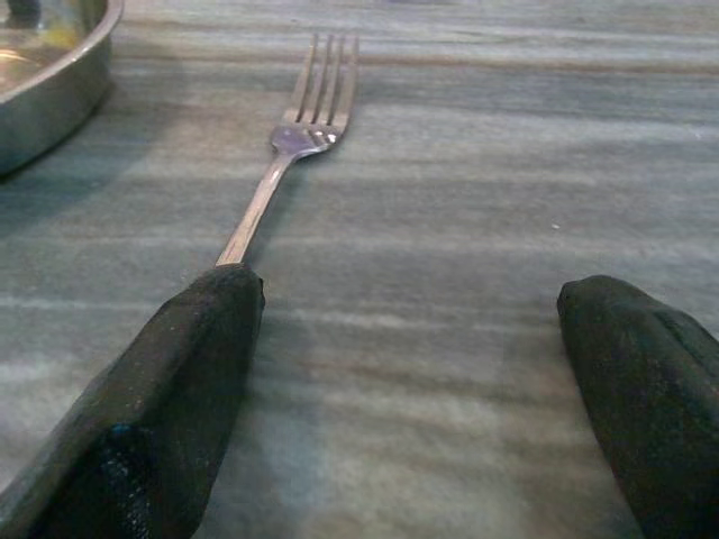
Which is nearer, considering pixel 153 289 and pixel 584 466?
pixel 584 466

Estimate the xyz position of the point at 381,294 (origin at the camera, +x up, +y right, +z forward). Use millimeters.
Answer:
(-7, 5, 104)

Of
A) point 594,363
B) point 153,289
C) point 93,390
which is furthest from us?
point 153,289

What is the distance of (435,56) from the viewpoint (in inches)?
7.17

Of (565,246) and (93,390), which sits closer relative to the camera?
(93,390)

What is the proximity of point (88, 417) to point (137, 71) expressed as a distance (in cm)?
16.4

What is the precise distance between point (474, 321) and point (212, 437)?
0.06m

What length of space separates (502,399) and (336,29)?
0.582 ft

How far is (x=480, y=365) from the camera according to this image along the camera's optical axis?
0.09 metres

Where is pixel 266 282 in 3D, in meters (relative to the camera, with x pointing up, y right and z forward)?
(-0.004, -0.022, 0.107)

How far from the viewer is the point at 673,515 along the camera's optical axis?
6.3 centimetres

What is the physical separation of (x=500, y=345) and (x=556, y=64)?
0.436ft

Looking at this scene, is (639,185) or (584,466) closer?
(584,466)

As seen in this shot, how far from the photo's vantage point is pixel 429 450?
0.266ft

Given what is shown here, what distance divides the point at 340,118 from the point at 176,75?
7.3cm

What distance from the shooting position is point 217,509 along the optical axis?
2.96 inches

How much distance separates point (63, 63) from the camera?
0.12m

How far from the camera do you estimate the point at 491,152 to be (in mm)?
139

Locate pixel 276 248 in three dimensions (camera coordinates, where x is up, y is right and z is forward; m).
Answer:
(0.004, -0.021, 0.114)

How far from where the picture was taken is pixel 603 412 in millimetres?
80

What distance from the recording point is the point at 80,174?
0.444ft

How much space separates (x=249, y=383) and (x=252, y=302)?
0.02 metres

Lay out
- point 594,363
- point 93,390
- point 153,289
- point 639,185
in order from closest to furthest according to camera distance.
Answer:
point 93,390, point 594,363, point 153,289, point 639,185
